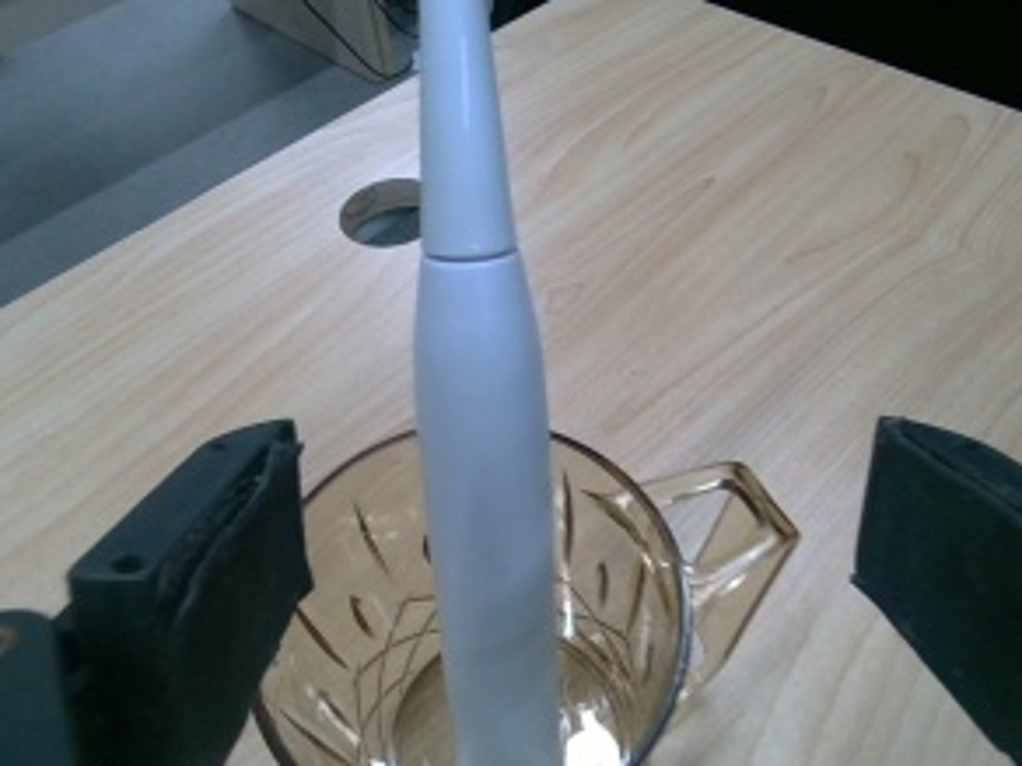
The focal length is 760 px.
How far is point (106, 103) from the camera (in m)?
1.58
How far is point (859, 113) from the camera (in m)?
0.37
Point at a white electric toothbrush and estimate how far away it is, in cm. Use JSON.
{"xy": [477, 341], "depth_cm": 11.9}
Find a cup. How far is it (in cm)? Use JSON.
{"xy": [656, 603], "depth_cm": 14.9}
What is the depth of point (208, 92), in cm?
157.0
